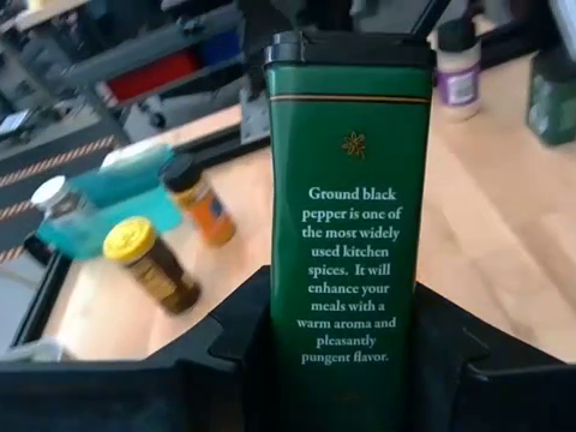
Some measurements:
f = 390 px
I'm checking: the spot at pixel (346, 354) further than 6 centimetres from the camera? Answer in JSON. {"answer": true}
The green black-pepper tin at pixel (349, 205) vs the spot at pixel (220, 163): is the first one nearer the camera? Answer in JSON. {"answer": true}
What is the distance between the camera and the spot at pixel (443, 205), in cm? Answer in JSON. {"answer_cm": 40}
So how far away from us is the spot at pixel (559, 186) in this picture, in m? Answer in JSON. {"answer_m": 0.37}
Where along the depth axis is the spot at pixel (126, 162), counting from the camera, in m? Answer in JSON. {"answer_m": 0.60}
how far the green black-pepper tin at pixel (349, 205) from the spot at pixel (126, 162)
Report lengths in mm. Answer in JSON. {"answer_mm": 598}
